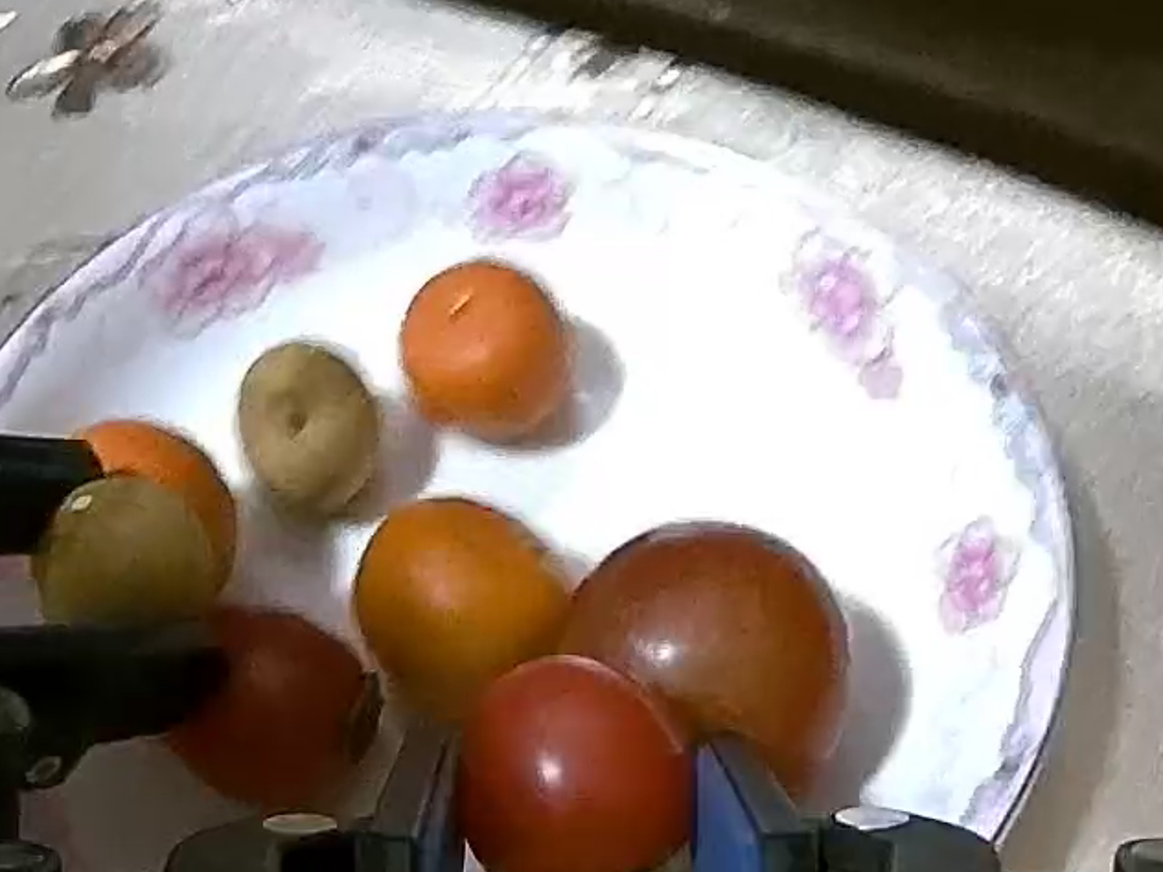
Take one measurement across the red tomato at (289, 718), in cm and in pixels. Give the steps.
True span ~ 2.3 cm
Edges: (218, 688), (365, 751)
Span in pixels = sqrt((365 - 218)**2 + (751 - 688)**2) = 160 px
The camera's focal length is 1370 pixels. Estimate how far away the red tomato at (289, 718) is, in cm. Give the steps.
Distance from the camera = focal length * true span / span in pixels = 1370 * 2.3 / 160 = 19.7 cm
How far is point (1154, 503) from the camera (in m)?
0.229
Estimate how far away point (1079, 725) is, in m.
0.205
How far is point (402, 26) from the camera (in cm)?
31.5
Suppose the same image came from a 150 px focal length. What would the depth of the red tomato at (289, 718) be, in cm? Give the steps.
Distance from the camera = focal length * true span / span in pixels = 150 * 2.3 / 160 = 2.2 cm
